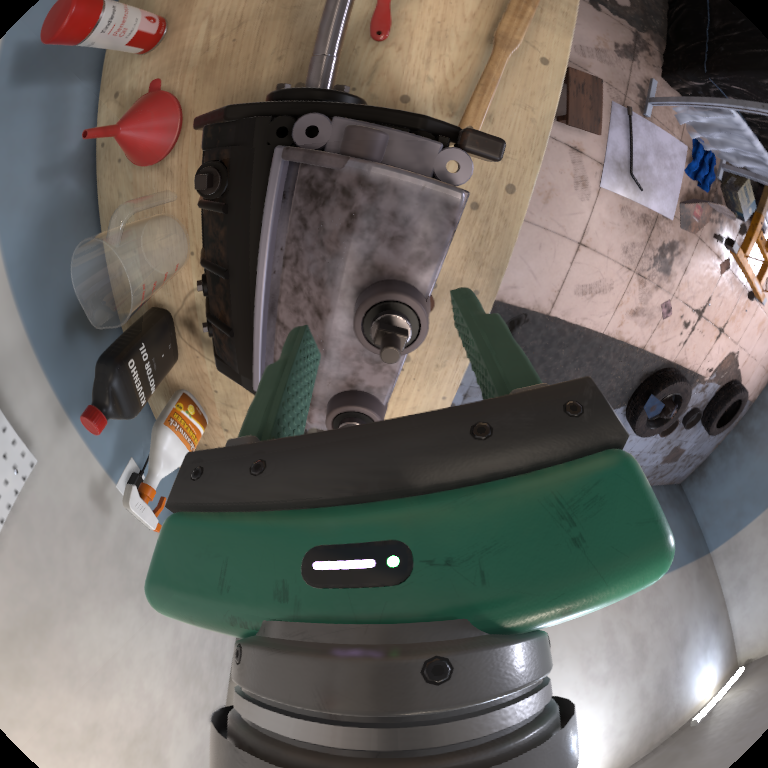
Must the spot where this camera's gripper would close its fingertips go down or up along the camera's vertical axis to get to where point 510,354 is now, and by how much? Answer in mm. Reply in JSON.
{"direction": "down", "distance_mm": 20}

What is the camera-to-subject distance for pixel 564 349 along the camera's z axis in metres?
1.499

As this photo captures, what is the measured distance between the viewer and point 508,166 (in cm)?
28.9

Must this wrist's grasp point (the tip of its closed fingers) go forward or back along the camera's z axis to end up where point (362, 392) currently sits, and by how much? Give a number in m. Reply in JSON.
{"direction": "forward", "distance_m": 0.095}

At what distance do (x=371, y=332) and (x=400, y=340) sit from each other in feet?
0.067

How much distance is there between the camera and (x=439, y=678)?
0.025 m

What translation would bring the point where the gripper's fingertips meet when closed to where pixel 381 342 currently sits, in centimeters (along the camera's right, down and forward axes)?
(0.0, 0.7, 2.0)

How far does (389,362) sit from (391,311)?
0.032 metres

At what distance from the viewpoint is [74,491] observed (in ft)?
1.083

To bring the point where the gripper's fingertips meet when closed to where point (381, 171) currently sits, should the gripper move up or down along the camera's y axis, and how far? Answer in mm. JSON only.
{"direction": "up", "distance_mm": 86}

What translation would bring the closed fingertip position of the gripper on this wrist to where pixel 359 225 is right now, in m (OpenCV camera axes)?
(-0.013, -0.062, 0.013)

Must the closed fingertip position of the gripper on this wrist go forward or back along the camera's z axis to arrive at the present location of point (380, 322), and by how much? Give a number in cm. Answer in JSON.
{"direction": "forward", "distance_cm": 2.7}

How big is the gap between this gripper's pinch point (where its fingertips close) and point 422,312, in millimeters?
42

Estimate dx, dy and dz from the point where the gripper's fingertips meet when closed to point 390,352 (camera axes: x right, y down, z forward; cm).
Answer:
(0.5, 1.3, 1.4)

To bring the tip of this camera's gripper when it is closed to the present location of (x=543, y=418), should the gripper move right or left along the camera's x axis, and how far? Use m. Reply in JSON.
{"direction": "right", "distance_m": 0.034}

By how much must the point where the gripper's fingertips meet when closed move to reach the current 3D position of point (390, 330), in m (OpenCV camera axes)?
(0.005, 0.000, 0.023)

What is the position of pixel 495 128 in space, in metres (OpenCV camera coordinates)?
(0.130, -0.297, 0.259)

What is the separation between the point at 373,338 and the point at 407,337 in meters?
0.020

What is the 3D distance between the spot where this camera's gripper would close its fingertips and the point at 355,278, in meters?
0.053

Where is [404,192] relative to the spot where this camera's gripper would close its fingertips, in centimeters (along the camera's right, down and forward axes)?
(1.3, -7.7, 0.0)
